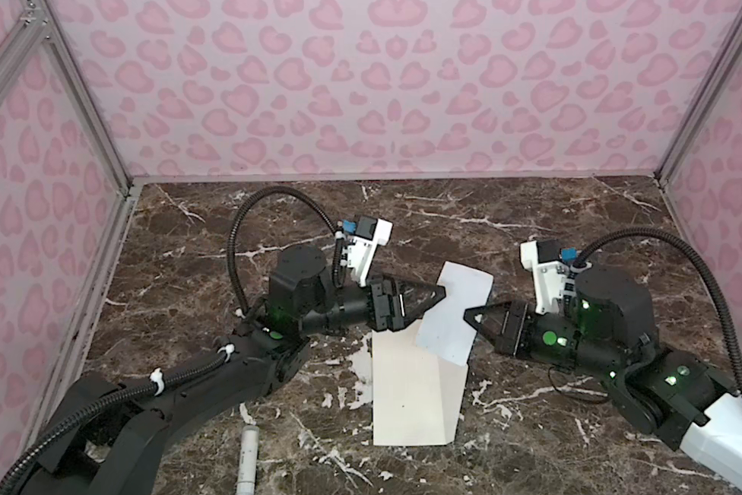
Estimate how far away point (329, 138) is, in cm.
119.4
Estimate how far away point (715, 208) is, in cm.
112.3
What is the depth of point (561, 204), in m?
1.183
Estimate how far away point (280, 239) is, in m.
1.131
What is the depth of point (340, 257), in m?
0.714
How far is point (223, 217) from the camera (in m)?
1.174
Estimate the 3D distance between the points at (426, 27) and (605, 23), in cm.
31.6
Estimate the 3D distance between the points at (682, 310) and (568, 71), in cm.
48.5
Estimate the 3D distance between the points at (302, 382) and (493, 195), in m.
0.559
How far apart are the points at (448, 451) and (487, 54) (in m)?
0.693
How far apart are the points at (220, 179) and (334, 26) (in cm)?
44.3
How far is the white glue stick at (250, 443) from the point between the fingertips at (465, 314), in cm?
38.9
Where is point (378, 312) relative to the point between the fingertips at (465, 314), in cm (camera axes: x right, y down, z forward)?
-11.3, -0.7, -3.4
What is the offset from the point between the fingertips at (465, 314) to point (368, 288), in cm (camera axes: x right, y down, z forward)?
-12.6, -3.6, -2.4
